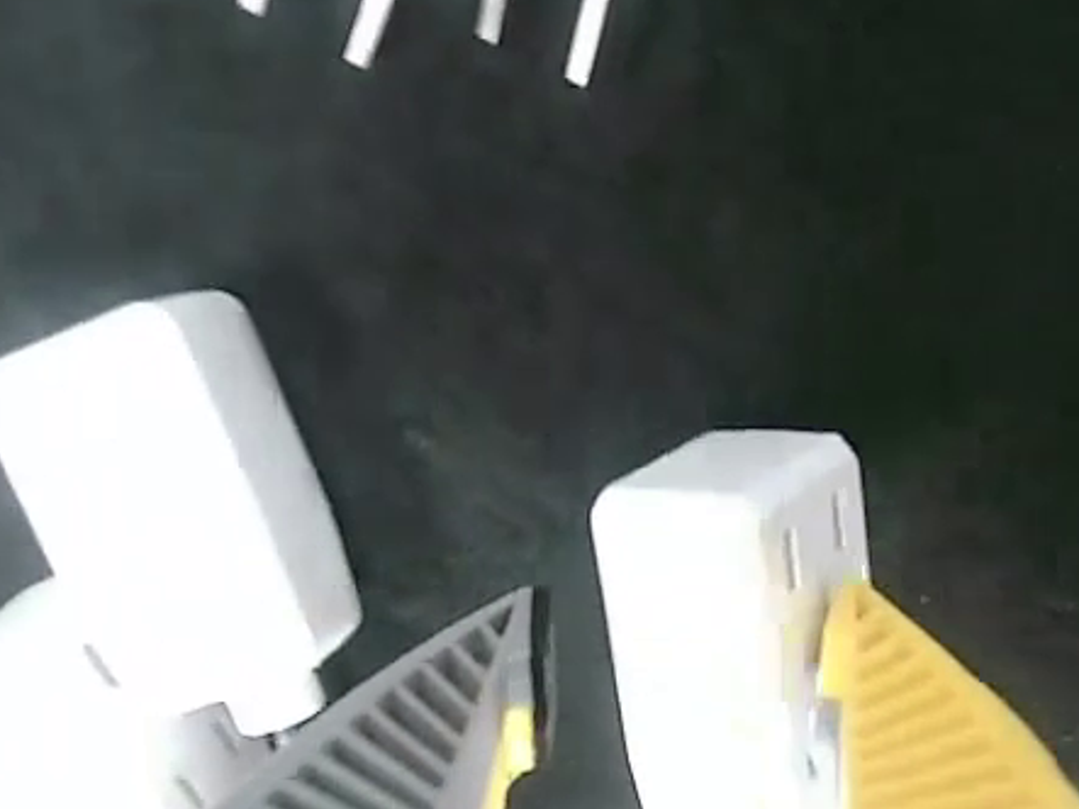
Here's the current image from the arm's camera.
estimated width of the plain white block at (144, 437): 3.4 cm.
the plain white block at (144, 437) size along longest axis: 5.8 cm.
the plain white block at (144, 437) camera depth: 13.5 cm.
